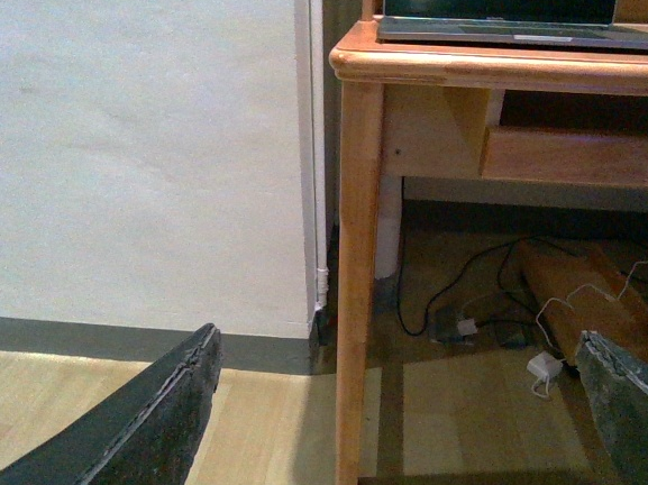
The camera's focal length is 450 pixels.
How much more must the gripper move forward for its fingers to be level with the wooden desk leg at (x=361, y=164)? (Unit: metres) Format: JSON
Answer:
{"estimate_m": 0.346}
